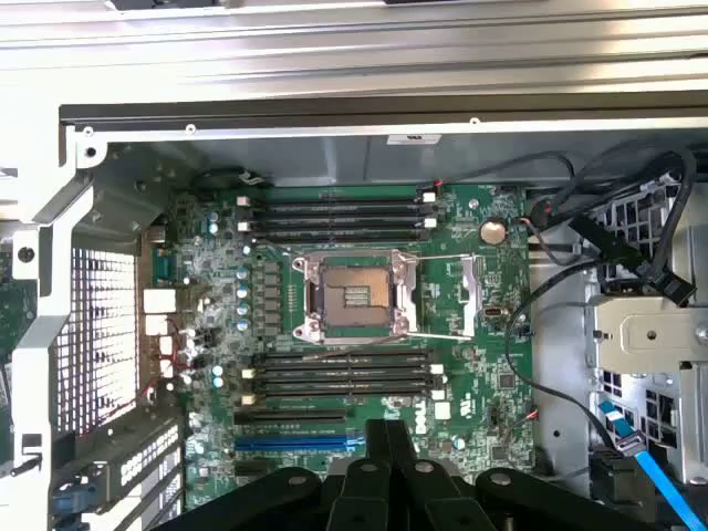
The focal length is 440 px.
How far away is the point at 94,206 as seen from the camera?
23.0 cm

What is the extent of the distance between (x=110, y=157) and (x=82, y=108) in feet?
0.08

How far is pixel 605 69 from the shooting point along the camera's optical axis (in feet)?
1.21

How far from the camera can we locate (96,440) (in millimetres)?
264

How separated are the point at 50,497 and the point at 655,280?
36.6cm

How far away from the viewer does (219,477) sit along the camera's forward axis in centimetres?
35.3

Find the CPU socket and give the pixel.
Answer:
(355, 295)

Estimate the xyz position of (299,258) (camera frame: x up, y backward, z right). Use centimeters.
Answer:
(1.0, -35.9, -4.4)

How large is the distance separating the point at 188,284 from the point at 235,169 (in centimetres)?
10.7

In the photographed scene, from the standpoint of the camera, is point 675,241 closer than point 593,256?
Yes

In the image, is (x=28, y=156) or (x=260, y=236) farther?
(x=260, y=236)

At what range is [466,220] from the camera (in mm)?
360

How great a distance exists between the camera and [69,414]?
0.761 feet

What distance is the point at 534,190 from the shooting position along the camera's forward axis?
361 millimetres

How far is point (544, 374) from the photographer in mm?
369

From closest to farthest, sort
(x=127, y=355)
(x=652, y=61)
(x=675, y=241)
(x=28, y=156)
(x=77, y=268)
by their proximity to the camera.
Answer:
(x=28, y=156), (x=77, y=268), (x=675, y=241), (x=127, y=355), (x=652, y=61)

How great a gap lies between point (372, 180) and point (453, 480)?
273 millimetres

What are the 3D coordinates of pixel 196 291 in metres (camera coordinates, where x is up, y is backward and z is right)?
(-0.017, -0.358, -0.129)

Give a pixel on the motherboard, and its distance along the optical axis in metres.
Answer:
(470, 366), 0.356 metres
